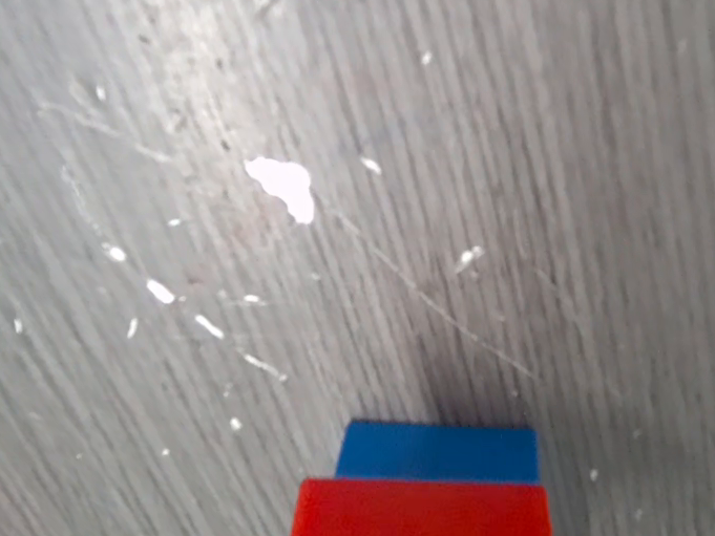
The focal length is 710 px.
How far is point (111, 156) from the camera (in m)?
0.099
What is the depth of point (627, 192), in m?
0.093
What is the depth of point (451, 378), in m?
0.111
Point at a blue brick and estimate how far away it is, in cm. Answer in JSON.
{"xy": [392, 450], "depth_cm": 11.1}
